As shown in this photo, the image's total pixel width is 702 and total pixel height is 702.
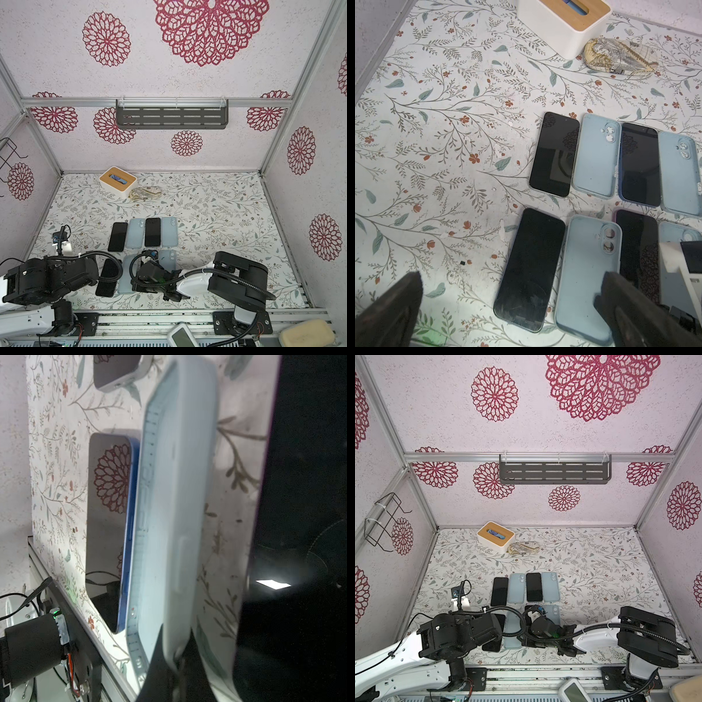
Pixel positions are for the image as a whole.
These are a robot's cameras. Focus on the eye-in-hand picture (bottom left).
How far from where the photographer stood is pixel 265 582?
7.0cm

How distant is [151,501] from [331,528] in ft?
0.306

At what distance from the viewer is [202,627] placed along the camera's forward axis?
105 mm

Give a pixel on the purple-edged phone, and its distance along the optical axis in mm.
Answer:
[108,529], 159 mm

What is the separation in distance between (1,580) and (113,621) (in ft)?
1.590

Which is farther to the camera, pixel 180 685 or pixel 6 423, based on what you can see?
pixel 6 423

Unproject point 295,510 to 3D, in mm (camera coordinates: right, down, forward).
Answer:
(39, -5, 61)

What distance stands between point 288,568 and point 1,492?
576 millimetres

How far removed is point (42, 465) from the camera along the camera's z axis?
0.330m

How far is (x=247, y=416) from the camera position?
0.255 feet

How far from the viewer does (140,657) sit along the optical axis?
0.144m

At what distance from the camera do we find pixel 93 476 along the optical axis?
0.165m

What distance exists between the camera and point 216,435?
0.089 m

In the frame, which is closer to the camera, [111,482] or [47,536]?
[111,482]

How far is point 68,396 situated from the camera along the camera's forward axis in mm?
220

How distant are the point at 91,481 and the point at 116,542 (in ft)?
0.190

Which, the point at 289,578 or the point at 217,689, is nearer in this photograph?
the point at 289,578

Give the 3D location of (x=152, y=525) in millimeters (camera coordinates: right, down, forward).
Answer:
(-14, -2, 126)
